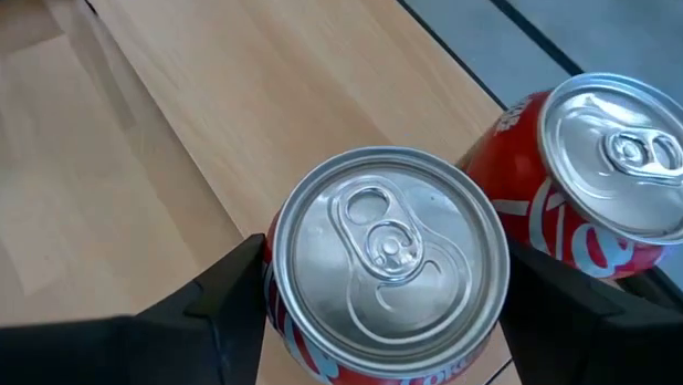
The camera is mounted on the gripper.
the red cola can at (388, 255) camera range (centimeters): 8
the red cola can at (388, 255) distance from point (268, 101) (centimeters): 18
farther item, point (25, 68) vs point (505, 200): point (25, 68)
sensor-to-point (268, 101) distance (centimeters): 24
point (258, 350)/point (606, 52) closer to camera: point (258, 350)
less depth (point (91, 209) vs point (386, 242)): point (386, 242)
